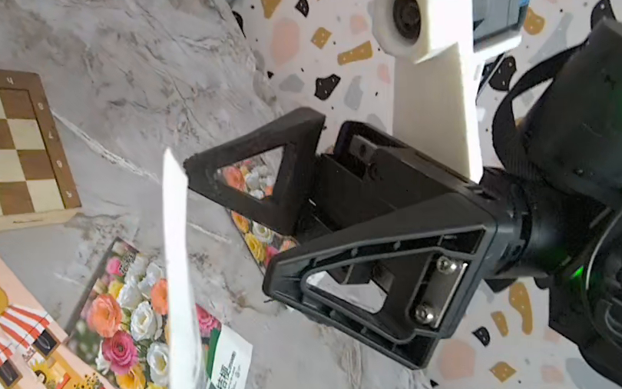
Prompt: Does point (88,310) or point (553,38) sit farther from the camera?
Response: point (553,38)

Prompt: Is point (133,299) more than 50 cm from where the picture was taken?
Response: Nope.

Prompt: Depth of point (73,46) from the viewer (cm)? Digits only.
Response: 50

Prompt: Check whether the distance from the camera to point (223,46) exceeds 30 cm.
Response: Yep.

Prompt: I want to know how far point (110,43) is from the camera. [cm] Digits only.
Response: 55

Prompt: Distance of point (18,7) from the lens (cm)? Digits only.
Response: 46

